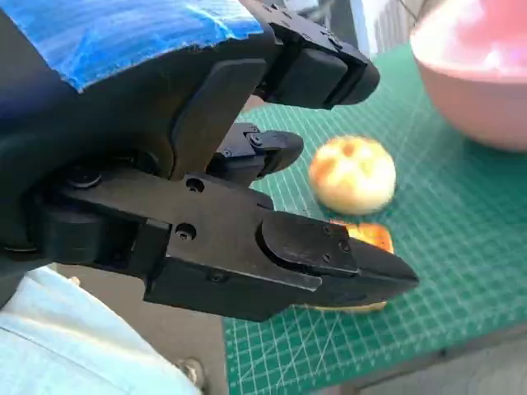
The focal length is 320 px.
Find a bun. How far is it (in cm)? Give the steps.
Position in the image: (353, 173)
Opposite edges: (308, 175), (396, 175)
Apparent size = 396 - 308 = 88 px
Real size ≈ 7.8 cm
Distance = focal length * real size / apparent size = 320 * 7.8 / 88 = 28.4 cm
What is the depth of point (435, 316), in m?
0.206
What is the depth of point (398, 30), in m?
1.712
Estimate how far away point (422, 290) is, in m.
0.221
